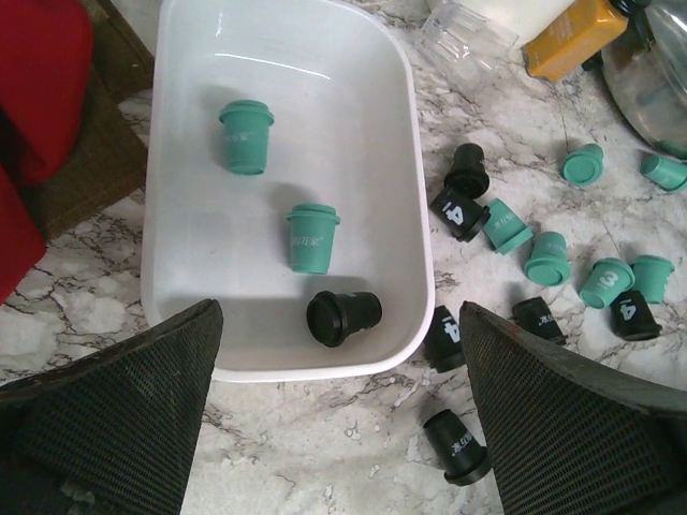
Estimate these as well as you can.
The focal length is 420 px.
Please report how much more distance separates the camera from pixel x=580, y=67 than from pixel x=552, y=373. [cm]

Estimated 40.1 cm.

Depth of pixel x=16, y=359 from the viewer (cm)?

22.0 cm, roughly.

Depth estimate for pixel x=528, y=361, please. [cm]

Close to 9.4 cm.

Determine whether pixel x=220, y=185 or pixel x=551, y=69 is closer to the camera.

Pixel x=220, y=185 is nearer the lens.

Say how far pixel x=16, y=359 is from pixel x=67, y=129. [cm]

The distance is about 12.6 cm.

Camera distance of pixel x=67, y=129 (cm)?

Around 22.4 cm.

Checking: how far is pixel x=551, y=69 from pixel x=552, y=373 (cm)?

Approximately 44.8 cm.

